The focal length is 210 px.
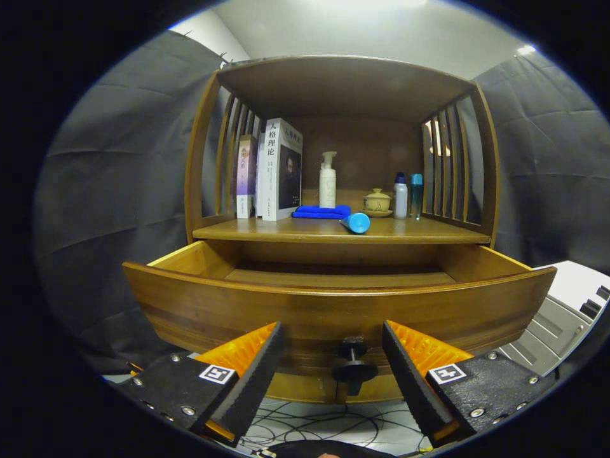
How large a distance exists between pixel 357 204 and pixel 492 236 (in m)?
0.428

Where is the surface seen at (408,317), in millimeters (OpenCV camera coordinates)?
(77, 77, 130)

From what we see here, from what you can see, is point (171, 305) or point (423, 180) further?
point (423, 180)

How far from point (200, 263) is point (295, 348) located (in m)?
0.246

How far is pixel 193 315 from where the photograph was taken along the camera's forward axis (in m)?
0.158

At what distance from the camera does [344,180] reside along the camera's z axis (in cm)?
62.7

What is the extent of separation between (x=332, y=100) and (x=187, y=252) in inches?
21.23

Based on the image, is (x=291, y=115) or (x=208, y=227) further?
(x=291, y=115)

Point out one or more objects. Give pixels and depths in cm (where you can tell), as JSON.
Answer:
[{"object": "saucer", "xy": [377, 214], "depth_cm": 50.6}, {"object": "slatted-sided wooden hutch", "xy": [340, 83], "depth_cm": 36.2}, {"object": "teal bottle", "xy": [415, 196], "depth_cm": 50.9}, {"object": "white pump bottle", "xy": [327, 180], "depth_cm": 52.5}, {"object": "small dark round knob", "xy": [353, 367]}, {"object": "folded blue cloth", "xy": [321, 211], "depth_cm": 49.9}]

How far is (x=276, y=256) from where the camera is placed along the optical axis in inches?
19.57

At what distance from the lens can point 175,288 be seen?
0.509 feet

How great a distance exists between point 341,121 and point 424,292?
0.649 m

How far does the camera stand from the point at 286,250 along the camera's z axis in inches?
19.29

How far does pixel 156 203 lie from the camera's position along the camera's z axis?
77.8cm

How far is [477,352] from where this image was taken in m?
0.124

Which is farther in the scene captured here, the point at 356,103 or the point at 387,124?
the point at 387,124

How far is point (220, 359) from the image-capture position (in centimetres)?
8.7

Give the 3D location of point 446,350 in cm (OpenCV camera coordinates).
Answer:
(7.5, 7.7, 7.6)
